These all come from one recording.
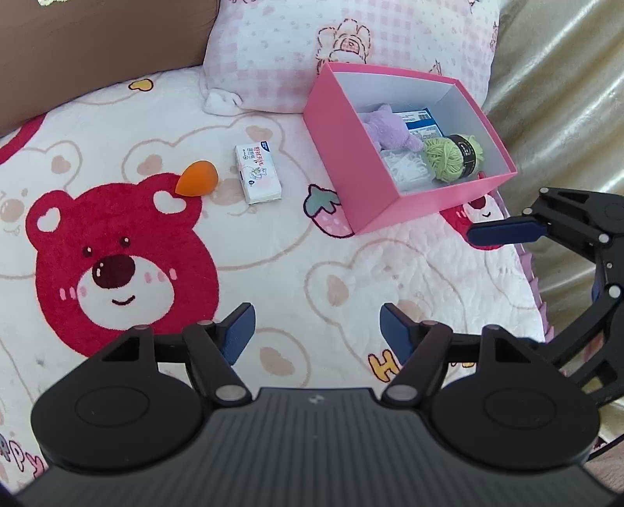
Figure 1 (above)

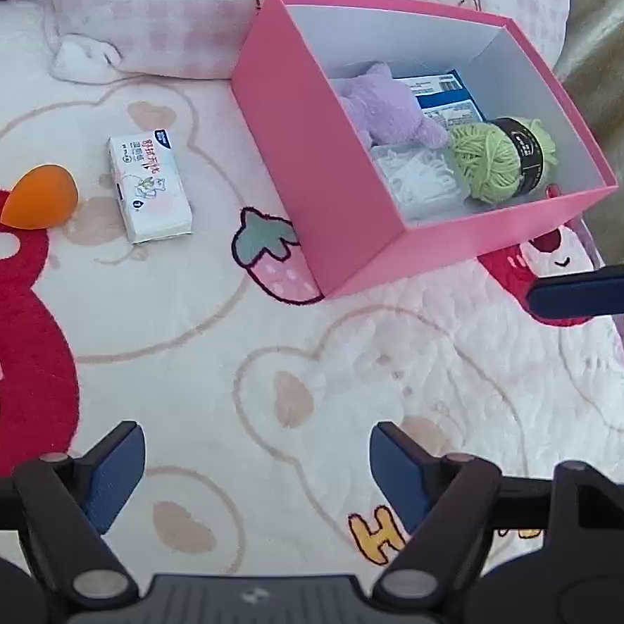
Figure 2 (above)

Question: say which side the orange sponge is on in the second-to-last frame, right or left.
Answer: left

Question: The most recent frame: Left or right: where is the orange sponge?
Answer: left

